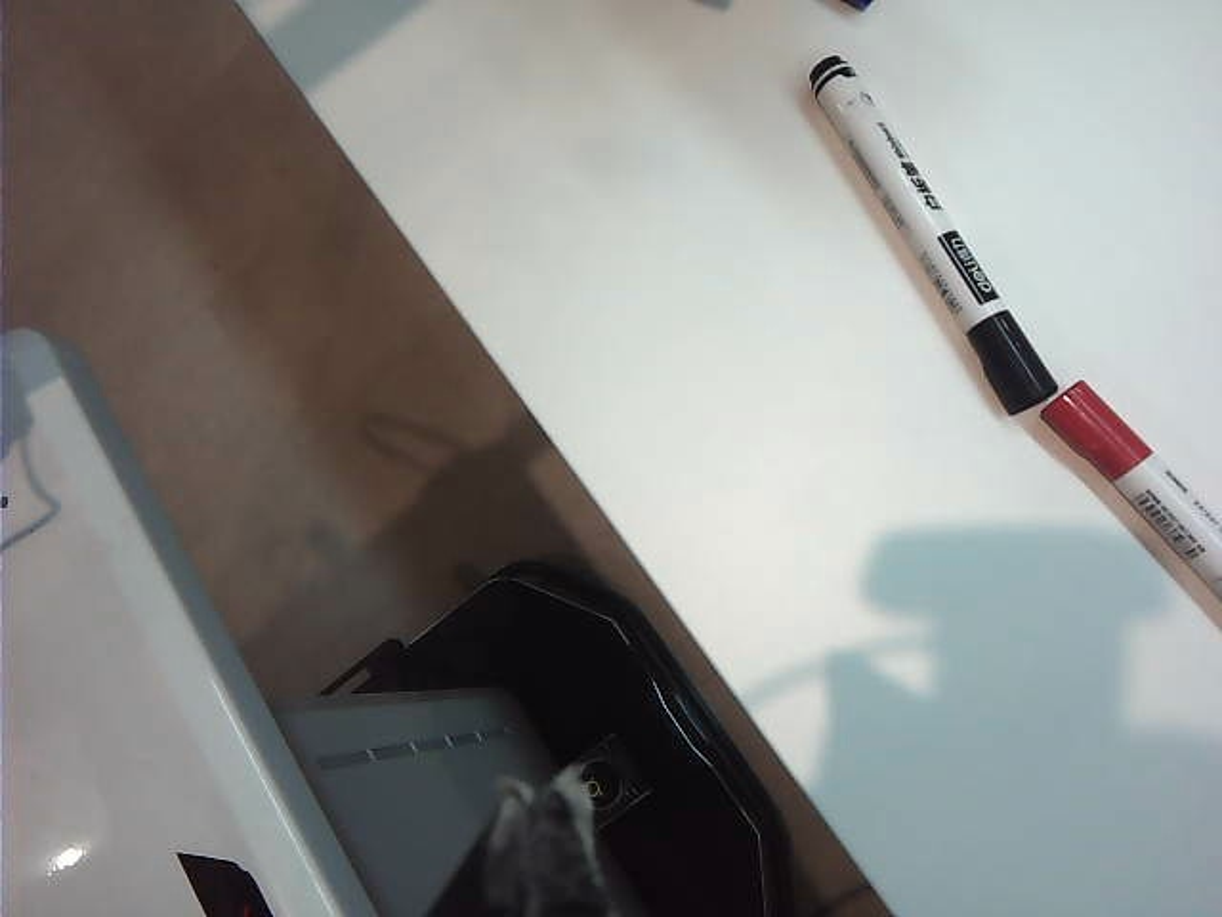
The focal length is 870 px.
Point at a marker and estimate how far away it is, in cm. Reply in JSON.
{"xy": [1016, 373], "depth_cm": 28.3}
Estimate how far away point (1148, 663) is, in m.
0.27
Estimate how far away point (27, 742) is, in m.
0.41
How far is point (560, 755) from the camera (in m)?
1.00
